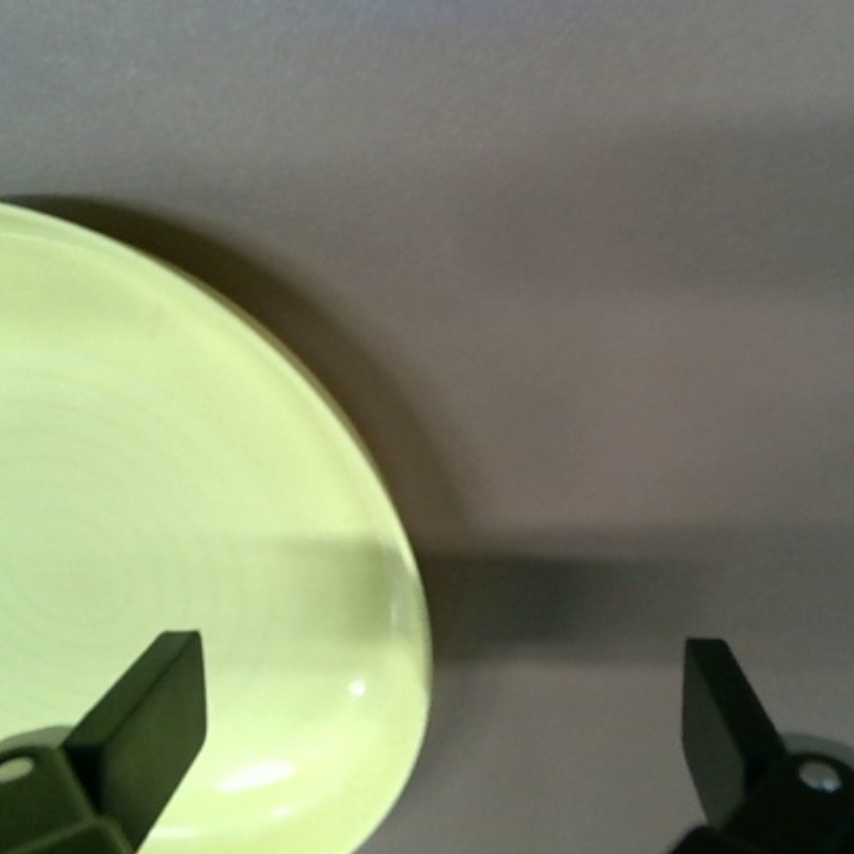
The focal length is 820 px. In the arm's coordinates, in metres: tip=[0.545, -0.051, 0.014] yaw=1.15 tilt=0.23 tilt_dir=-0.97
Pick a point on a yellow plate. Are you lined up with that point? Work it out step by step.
Yellow plate: pixel (83, 463)
Where the gripper would land: (466, 602)
Error right in the image ≈ -0.084 m
Error up in the image ≈ 0.033 m
Image right, in the arm's axes = (cos(yaw), sin(yaw)) = (cos(1.15), sin(1.15)) = (0.408, 0.913)
Image up, in the arm's axes = (-sin(yaw), cos(yaw)) = (-0.913, 0.408)
Move = error right * image right + error up * image up = -0.084 * (0.408, 0.913) + 0.033 * (-0.913, 0.408) = (-0.064, -0.063) m
New position = tip + move = (0.545, -0.051) + (-0.064, -0.063) = (0.481, -0.114) m
Length of the move = sqrt((-0.064)^2 + (-0.063)^2) = 0.090 m
Lined up (within 0.02 m)? 0.090 >= 0.02, so no
